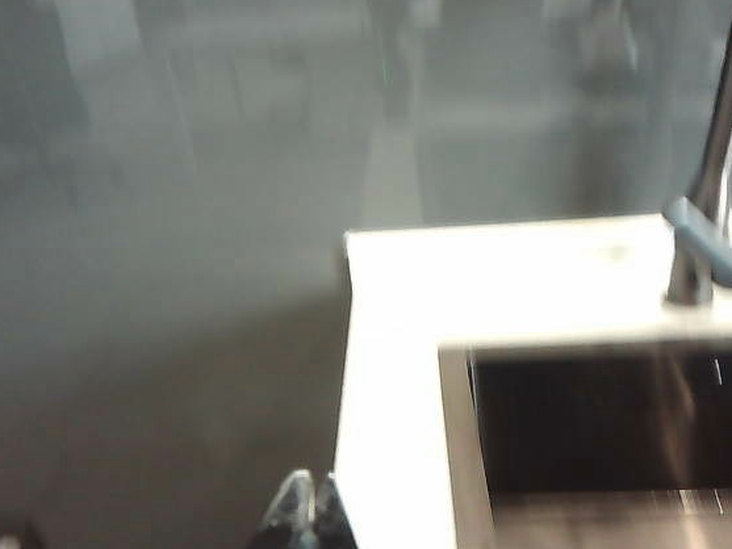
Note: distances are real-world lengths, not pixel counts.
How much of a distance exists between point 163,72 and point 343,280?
282 mm

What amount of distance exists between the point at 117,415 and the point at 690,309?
2.255 ft

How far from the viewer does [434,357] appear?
531 millimetres

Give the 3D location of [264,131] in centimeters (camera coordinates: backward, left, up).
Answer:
(-59.0, 10.0, 14.2)

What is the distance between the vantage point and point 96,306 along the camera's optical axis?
703 mm

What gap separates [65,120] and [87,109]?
0.087ft

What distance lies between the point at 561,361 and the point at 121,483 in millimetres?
649

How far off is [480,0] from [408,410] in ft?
1.178

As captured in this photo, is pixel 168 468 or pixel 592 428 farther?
pixel 168 468

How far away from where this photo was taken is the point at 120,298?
2.284 ft

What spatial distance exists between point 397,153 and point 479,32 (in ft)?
0.443

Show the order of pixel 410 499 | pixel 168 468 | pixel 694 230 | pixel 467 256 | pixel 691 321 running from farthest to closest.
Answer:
1. pixel 168 468
2. pixel 467 256
3. pixel 691 321
4. pixel 694 230
5. pixel 410 499

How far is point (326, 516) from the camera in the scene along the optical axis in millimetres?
86

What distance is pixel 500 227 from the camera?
637 millimetres

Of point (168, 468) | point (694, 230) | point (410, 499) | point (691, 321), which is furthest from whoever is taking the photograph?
point (168, 468)

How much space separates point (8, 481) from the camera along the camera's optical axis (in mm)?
867

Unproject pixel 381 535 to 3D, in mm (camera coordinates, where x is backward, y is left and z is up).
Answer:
(-381, -10, -164)

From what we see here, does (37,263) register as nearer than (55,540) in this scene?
Yes

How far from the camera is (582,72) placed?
55.2 cm

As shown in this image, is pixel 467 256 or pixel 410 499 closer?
pixel 410 499

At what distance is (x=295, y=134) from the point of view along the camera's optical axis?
0.590 meters

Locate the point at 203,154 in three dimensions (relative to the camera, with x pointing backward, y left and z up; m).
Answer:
(-0.603, 0.165, 0.122)

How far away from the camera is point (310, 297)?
0.691 metres
